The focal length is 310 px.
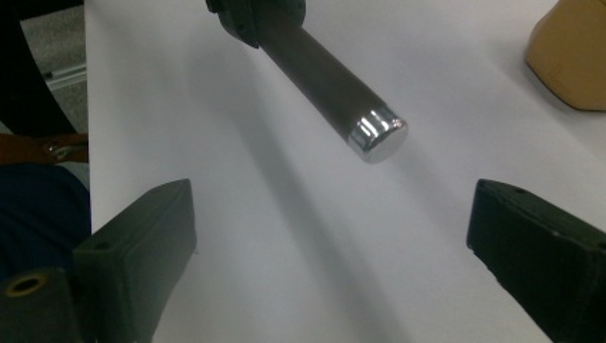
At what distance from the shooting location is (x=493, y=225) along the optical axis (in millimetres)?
83

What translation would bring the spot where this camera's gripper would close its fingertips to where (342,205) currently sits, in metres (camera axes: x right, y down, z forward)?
(0.015, 0.014, 0.072)

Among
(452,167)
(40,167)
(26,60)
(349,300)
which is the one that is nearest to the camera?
(349,300)

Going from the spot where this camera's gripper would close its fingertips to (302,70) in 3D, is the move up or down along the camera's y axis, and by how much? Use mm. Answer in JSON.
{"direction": "up", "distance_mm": 45}

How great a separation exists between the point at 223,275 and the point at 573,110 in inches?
9.88

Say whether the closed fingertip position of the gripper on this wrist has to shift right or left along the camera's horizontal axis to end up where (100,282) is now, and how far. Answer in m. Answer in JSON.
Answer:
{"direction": "left", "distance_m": 0.046}

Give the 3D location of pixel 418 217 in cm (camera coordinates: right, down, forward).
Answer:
(6.7, 2.7, 17.9)

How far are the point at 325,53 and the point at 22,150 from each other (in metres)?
0.424

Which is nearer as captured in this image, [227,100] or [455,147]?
[455,147]

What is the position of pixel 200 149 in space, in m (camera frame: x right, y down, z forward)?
(-0.068, -0.015, 0.207)

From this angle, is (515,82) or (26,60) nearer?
(515,82)

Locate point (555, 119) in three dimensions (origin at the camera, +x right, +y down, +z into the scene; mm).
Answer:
(170, -35, 208)

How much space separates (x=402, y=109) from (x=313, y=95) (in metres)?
0.121

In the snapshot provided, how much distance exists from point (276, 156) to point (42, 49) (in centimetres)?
135.9

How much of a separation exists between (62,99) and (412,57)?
3.756 ft

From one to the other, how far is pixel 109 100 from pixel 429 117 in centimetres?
23.3

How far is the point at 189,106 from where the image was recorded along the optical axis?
22.5 cm

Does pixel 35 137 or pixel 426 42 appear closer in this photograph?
pixel 426 42

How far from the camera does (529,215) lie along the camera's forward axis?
7.2 cm

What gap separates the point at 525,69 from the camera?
230mm

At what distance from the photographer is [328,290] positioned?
16.2 centimetres

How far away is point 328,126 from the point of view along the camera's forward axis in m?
0.212

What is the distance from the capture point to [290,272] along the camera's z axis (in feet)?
0.548

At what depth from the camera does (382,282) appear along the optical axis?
0.163 meters

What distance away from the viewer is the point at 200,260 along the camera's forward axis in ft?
0.562

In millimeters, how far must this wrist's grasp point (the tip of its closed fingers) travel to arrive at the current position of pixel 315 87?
37

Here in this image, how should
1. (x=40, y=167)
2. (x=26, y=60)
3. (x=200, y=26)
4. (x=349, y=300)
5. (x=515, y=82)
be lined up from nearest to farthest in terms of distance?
(x=349, y=300) < (x=515, y=82) < (x=200, y=26) < (x=40, y=167) < (x=26, y=60)
